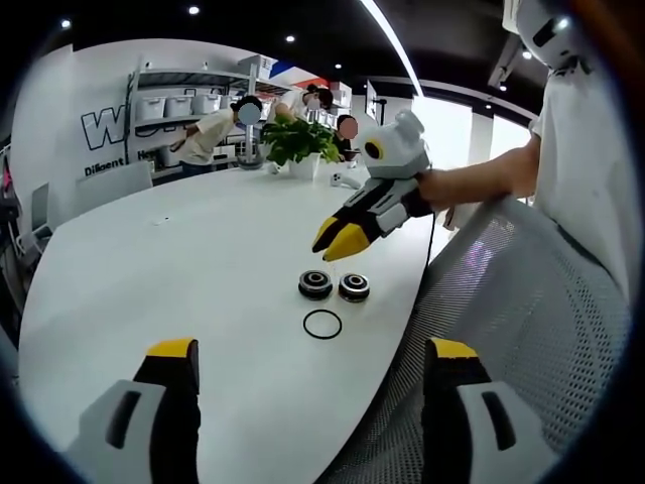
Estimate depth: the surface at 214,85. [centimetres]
201 cm.
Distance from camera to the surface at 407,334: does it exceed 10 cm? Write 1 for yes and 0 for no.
1
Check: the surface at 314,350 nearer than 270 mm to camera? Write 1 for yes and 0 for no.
1
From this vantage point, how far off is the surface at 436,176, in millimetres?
Maybe 239 mm.
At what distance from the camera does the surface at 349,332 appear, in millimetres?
222 mm, roughly.
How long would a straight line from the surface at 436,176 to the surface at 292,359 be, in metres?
About 0.28 m apart.
